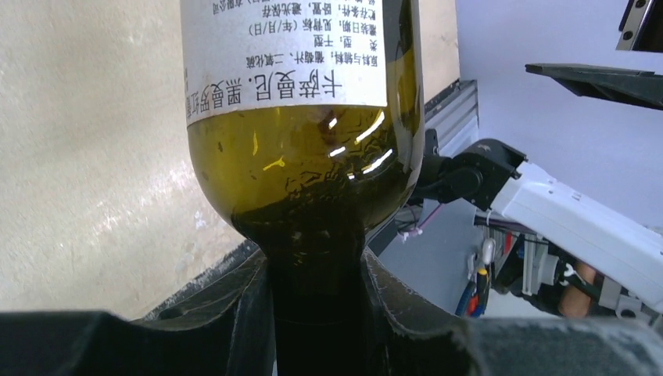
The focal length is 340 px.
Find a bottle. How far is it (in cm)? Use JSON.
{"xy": [302, 68], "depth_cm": 8.0}
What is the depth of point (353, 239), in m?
0.10
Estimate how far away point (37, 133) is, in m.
0.19
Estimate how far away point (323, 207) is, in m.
0.09
